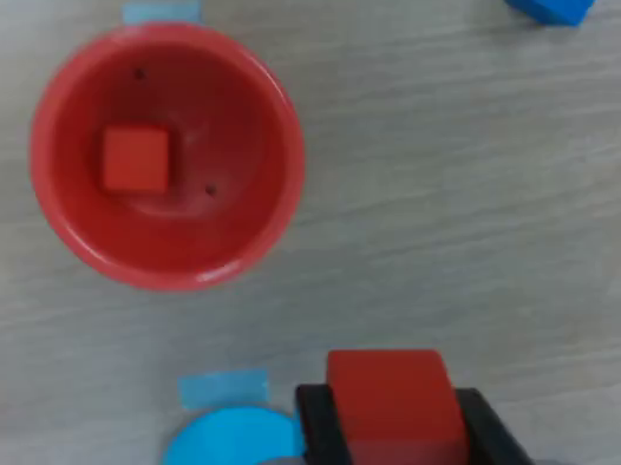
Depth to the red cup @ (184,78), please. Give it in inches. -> 12.2
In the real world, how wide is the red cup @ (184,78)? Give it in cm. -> 9.5
